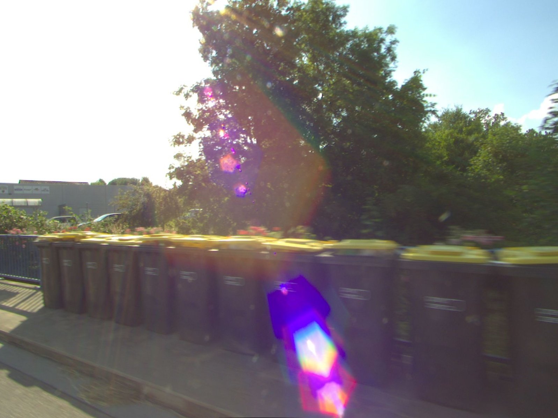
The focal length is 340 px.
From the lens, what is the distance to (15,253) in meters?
6.97

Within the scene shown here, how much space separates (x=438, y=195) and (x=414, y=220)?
93cm

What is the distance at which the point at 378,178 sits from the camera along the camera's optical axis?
14.1 metres

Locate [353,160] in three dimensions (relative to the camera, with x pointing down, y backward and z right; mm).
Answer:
(-2029, -14994, 3183)

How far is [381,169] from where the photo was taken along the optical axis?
1377cm

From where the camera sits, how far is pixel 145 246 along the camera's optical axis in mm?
3853

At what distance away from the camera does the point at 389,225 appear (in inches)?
403

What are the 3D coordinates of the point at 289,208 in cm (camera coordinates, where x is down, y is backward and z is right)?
(-3, -1390, 42)

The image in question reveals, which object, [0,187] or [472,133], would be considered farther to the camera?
[472,133]

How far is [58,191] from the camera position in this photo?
34.3 meters

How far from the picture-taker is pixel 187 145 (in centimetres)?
1379

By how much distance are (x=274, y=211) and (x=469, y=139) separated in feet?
107

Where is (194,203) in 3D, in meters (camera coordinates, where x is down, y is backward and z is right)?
(-0.22, -15.03, -3.77)

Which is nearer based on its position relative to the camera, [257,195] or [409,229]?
[409,229]

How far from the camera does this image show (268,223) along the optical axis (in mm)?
12975

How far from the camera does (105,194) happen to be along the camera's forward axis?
1464 inches

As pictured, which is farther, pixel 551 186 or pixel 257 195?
pixel 257 195

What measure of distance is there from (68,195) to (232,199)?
30.5 metres

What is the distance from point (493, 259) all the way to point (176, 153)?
45.1 feet

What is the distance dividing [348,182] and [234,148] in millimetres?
4792

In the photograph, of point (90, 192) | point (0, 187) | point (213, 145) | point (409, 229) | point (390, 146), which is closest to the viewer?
point (409, 229)

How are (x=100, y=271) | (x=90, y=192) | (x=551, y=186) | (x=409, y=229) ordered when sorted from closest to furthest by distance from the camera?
(x=100, y=271), (x=551, y=186), (x=409, y=229), (x=90, y=192)

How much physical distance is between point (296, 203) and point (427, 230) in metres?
6.18
